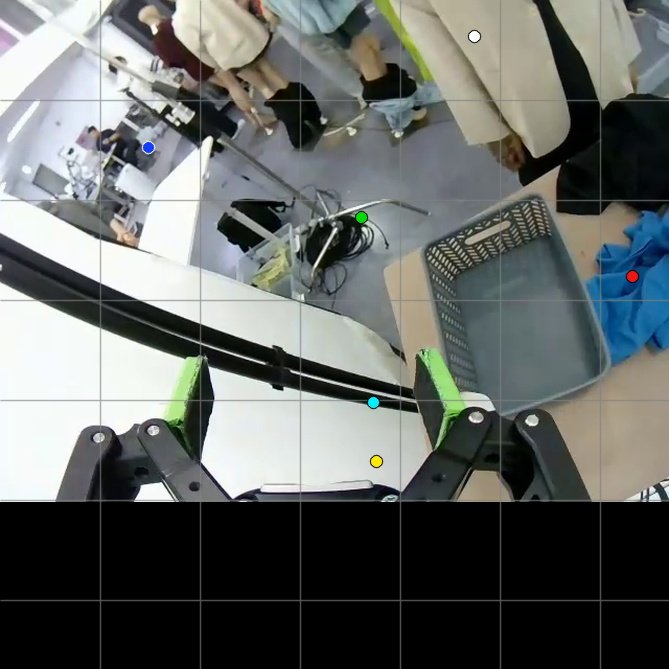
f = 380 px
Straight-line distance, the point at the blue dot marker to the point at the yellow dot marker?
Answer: 5.12 m
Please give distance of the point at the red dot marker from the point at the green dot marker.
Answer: 1.85 m
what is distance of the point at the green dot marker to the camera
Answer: 2.24 m
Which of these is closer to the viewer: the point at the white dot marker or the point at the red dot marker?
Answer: The point at the red dot marker
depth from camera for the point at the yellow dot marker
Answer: 0.89 m
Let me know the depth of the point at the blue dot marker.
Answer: 4.75 m
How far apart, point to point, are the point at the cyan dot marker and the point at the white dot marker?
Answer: 0.74 m
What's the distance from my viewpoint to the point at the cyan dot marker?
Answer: 0.71 m
